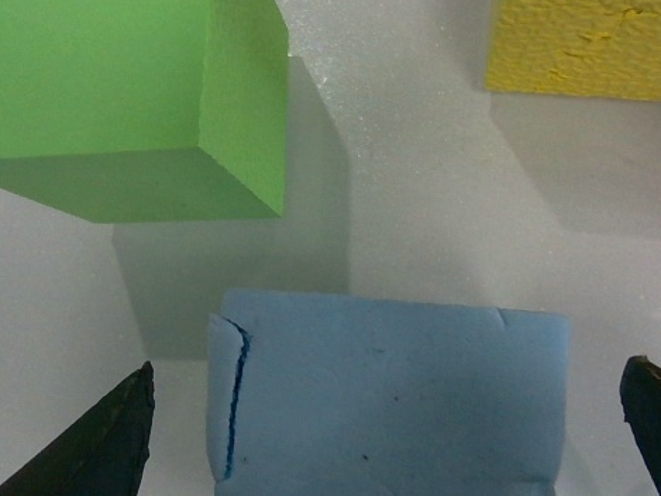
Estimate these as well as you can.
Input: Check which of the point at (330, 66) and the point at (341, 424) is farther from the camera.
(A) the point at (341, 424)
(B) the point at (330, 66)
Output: B
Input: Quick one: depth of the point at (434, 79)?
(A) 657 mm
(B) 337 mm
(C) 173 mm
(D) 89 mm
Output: C
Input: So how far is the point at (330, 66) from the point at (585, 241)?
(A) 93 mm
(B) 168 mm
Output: A
